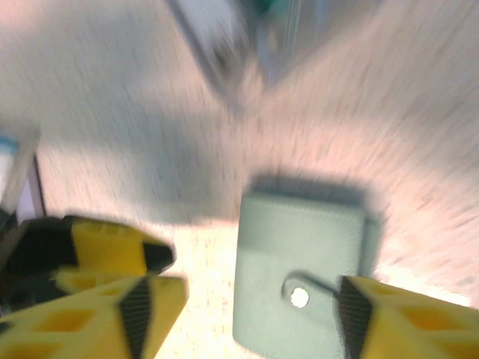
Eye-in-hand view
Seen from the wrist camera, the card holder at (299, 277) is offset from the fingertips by 3.3 cm right.
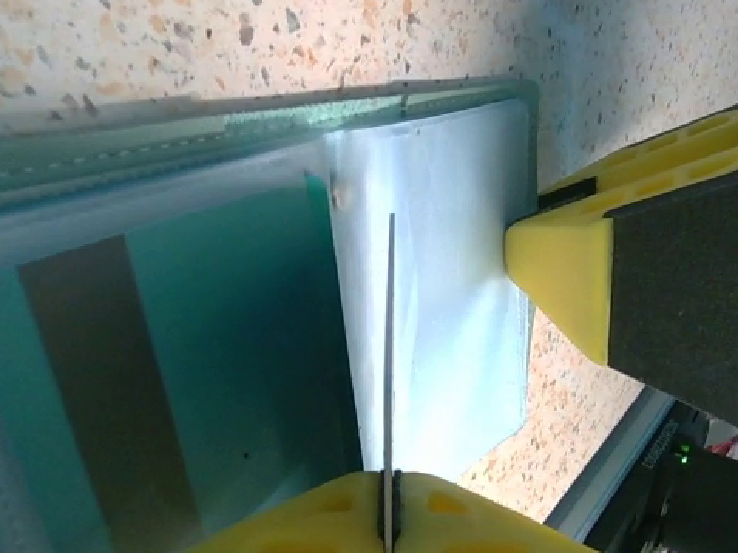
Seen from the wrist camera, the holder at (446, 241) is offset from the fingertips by 1.2 cm right.
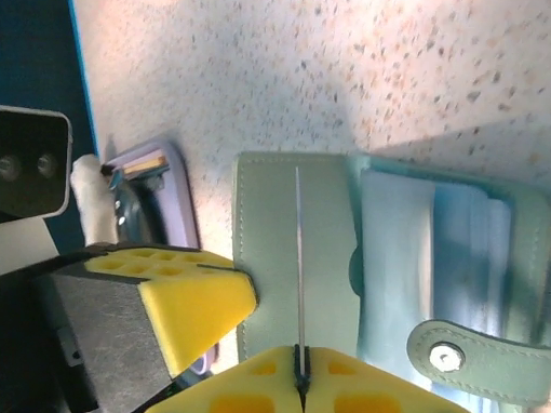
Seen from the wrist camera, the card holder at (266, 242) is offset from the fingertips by 1.4 cm left.
